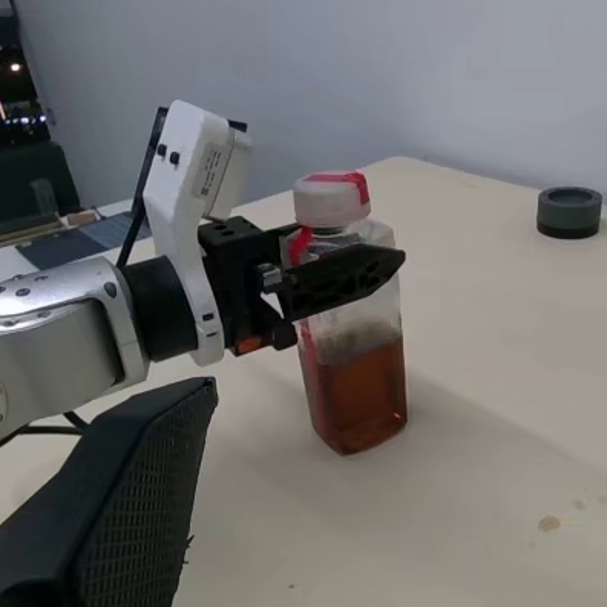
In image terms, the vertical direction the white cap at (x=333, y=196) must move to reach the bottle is down.
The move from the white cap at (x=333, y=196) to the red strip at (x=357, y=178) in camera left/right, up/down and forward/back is 1.2cm to the right, 1.1cm up and 0.8cm forward.
